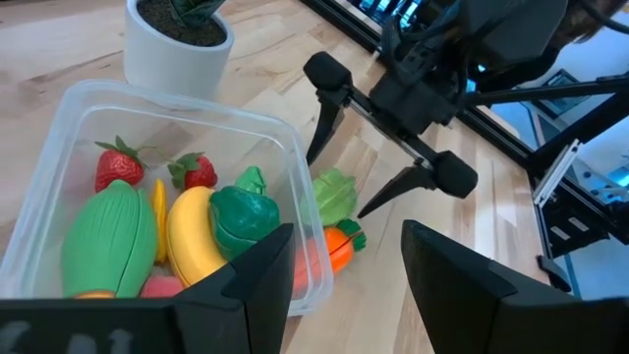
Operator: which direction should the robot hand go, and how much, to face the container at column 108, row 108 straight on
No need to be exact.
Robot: 157 millimeters to the left; 27 millimeters up
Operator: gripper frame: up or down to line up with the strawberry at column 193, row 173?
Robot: Down
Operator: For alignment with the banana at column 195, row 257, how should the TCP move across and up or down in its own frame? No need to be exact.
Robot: 92 millimeters to the left; 65 millimeters down
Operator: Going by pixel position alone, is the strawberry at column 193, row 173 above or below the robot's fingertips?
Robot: Above
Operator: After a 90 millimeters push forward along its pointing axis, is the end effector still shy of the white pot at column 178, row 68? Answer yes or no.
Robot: Yes
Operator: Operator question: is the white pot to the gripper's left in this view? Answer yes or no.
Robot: Yes
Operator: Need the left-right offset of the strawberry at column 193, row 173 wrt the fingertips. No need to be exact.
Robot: 111 millimeters to the left
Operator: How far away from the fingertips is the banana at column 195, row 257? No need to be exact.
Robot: 141 millimeters
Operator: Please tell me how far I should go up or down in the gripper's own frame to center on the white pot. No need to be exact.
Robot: 53 millimeters up
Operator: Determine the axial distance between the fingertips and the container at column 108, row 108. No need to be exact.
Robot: 128 millimeters
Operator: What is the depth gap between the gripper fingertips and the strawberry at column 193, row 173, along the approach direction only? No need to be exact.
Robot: 146 millimeters
